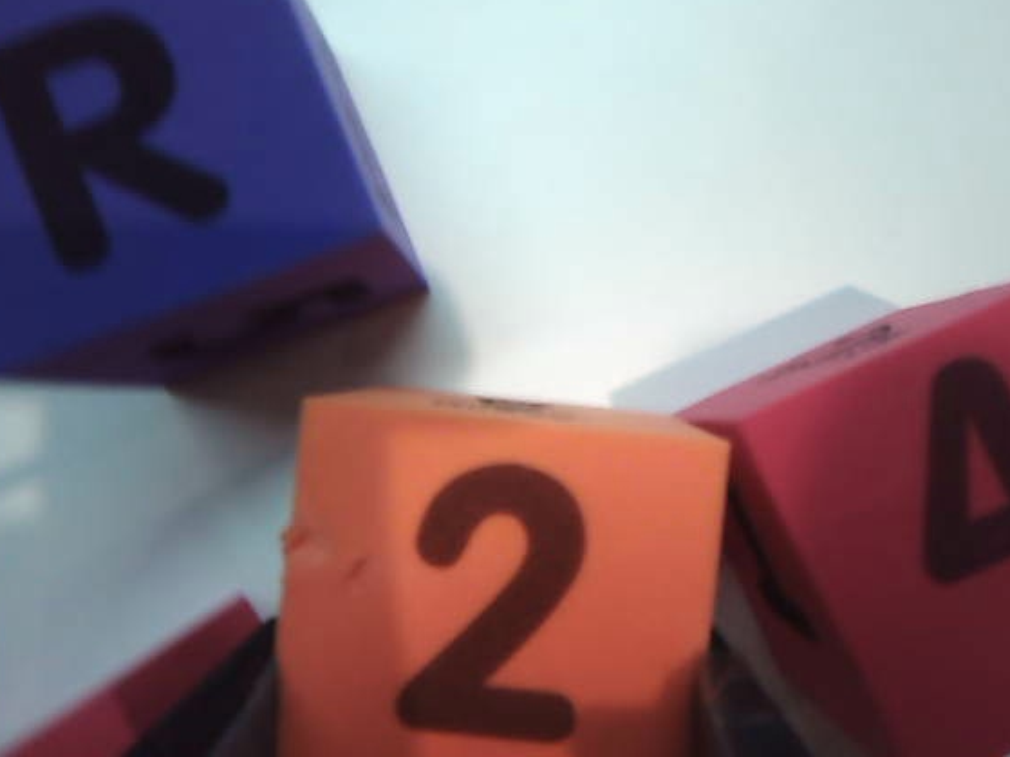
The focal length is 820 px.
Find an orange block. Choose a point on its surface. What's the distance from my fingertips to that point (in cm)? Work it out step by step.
Where the fingertips would meet: at (490, 654), depth ≈ 9.5 cm
Orange block: at (501, 562), depth ≈ 9.1 cm
Forward = object depth - fingertip depth = 9.1 - 9.5 = -0.4 cm
Right of the fingertips ≈ 0.2 cm
Down from the fingertips ≈ -1.2 cm
Straight-line distance = √(forward² + right² + down²) = √((-0.4)² + 0.2² + (-1.2)²) = 1.3 cm
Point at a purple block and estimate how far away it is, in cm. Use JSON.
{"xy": [187, 205], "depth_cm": 9.8}
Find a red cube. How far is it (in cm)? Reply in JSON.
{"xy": [935, 463], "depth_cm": 10.2}
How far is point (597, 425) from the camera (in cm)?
9.6
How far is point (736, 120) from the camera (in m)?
0.16
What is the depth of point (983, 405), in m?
0.10
